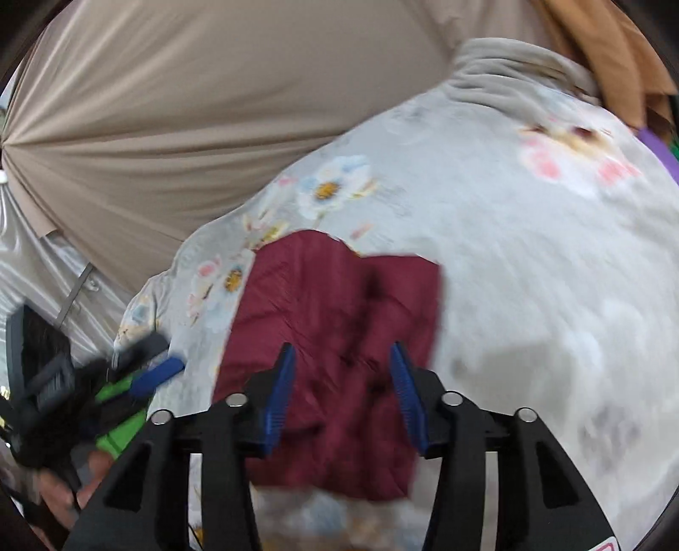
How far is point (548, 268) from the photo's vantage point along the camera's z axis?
0.208 m

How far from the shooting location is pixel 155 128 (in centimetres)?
40.2

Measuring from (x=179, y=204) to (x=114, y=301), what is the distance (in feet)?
1.894

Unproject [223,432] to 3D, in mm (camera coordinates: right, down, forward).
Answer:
(-32, 42, 60)

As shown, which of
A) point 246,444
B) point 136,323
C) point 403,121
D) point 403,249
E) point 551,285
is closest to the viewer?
point 246,444

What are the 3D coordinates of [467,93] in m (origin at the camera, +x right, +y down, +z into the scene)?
(0.254, -0.373, 0.368)

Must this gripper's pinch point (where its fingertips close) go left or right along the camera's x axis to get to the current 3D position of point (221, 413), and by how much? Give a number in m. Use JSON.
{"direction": "left", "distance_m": 0.037}

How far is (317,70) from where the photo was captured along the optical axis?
1.186ft

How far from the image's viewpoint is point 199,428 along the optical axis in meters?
0.063

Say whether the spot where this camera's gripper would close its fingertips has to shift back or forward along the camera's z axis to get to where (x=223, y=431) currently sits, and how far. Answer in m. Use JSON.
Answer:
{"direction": "back", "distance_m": 0.069}

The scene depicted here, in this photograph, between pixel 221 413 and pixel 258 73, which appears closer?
pixel 221 413

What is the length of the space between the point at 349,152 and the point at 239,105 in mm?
251

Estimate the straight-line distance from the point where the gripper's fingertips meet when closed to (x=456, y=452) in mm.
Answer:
83

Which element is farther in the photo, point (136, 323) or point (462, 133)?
point (136, 323)

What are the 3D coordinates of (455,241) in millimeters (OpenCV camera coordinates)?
(144, -51, 297)

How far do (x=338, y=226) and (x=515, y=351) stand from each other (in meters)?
0.339

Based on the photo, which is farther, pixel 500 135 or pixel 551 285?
pixel 500 135

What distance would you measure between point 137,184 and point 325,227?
0.543 metres

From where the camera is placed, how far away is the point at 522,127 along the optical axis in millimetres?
285

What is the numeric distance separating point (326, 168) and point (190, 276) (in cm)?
57.8

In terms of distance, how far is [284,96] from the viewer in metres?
0.403

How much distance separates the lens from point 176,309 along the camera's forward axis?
31.58 inches

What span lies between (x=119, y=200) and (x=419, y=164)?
30.76 inches

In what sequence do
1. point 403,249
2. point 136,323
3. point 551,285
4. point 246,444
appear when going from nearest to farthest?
point 246,444, point 551,285, point 403,249, point 136,323

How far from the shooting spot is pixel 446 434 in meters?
0.063

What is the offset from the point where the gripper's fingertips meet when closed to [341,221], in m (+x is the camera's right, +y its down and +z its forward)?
(0.005, -0.143, 0.320)

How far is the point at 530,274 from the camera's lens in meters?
0.222
